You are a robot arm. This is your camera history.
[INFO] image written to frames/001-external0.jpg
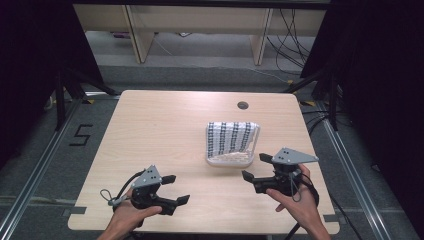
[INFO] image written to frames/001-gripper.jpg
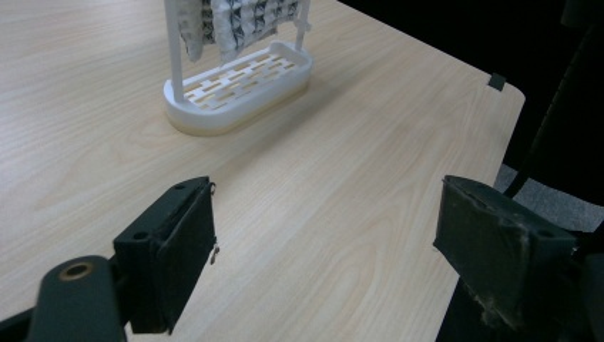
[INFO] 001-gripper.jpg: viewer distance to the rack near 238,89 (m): 0.295
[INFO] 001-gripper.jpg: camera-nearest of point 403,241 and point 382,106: point 403,241
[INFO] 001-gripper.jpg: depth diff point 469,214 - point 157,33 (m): -0.276
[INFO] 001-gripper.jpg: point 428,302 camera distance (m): 0.202
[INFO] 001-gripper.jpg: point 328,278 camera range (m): 0.200
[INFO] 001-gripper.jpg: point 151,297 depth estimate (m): 0.066
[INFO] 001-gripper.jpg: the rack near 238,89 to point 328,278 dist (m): 0.192
